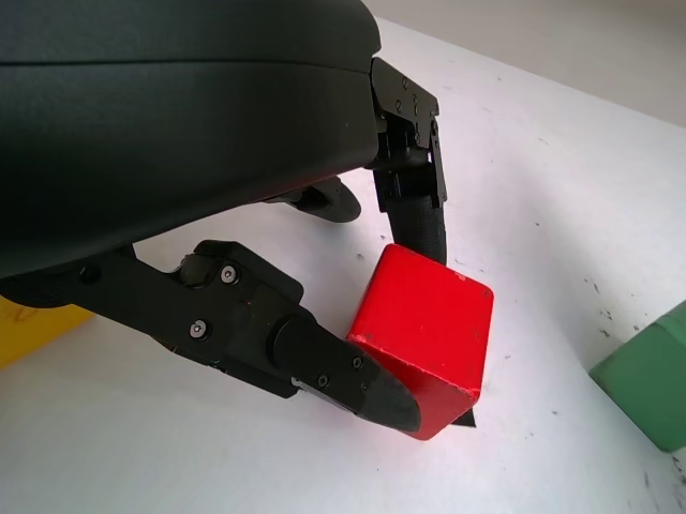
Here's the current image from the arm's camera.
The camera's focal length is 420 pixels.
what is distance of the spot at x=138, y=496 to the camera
11.9 centimeters
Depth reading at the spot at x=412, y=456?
15.3 centimeters
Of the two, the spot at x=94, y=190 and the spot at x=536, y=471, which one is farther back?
the spot at x=536, y=471
